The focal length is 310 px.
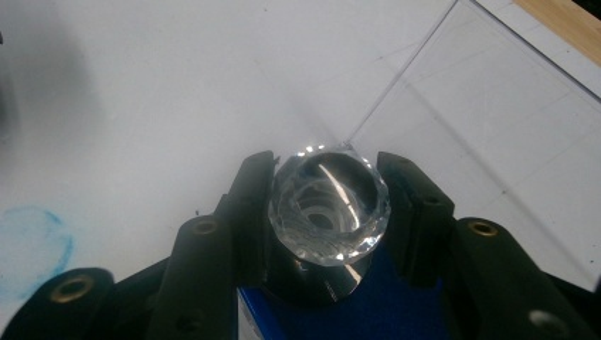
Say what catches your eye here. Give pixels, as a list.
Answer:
- faceted clear stopper [329,213]

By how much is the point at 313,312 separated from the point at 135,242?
0.09 m

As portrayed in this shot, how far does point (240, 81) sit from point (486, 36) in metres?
0.20

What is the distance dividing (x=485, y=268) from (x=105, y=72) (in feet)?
0.74

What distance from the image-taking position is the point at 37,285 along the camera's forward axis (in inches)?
5.42

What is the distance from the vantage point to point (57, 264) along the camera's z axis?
0.14 m

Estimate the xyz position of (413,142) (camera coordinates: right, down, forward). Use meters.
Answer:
(0.070, -0.017, 0.191)

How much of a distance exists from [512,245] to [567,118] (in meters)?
0.21

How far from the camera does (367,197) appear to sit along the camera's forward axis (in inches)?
3.48

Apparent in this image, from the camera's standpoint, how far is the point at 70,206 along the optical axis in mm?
155

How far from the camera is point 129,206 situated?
0.518ft

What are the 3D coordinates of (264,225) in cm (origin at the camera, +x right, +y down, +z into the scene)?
(-1.0, 1.5, 8.3)

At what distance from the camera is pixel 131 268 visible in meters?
0.14

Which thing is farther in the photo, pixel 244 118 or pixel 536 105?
pixel 536 105

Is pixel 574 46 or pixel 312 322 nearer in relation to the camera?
pixel 312 322

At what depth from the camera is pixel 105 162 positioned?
16.8cm

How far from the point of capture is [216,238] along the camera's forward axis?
0.224 ft

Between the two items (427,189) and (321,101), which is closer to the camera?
(427,189)
